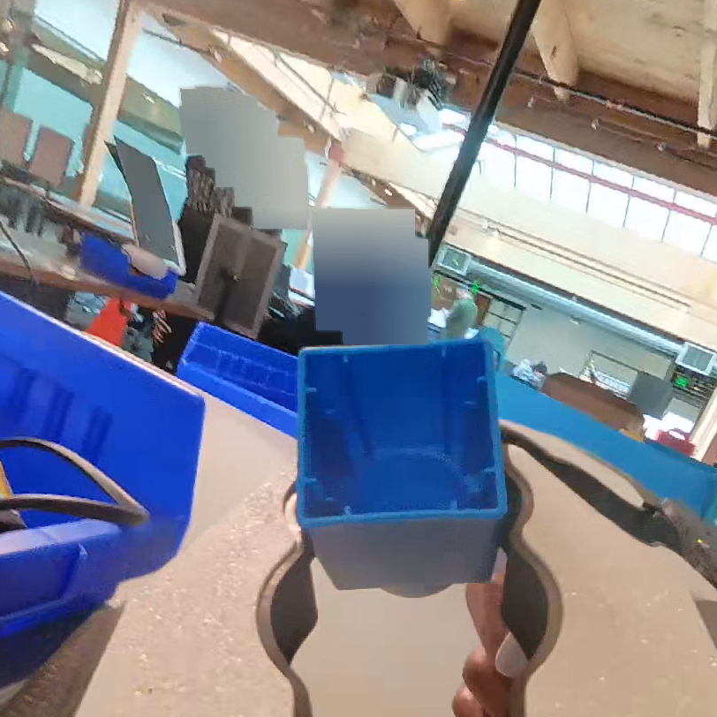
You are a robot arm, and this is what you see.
**Question:** What's the camera's distance to the spot at <327, 423>? Reply in plain English.
**Answer:** Approximately 12.8 centimeters.

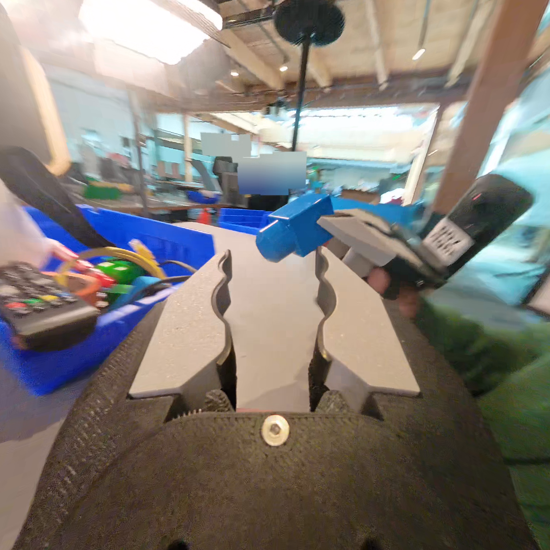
**Question:** What's the camera's distance to the spot at <460, 189>? Reply in plain English.
**Answer:** Approximately 136.2 centimeters.

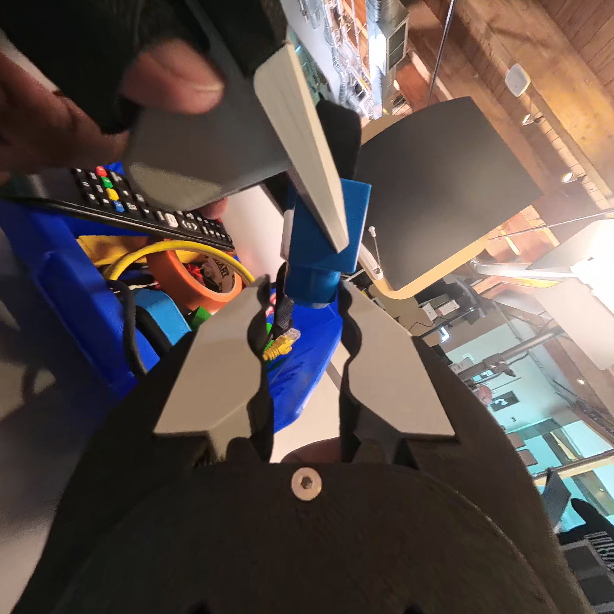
**Question:** What's the camera's distance to the spot at <503, 13>? Reply in plain English.
**Answer:** Approximately 246.1 centimeters.

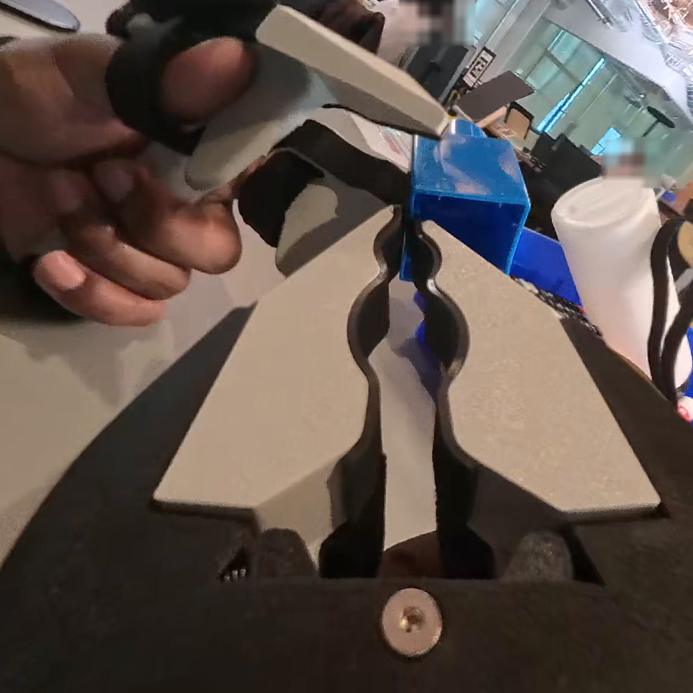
**Question:** What's the camera's distance to the spot at <171, 166>? Reply in plain English.
**Answer:** Approximately 18.7 centimeters.

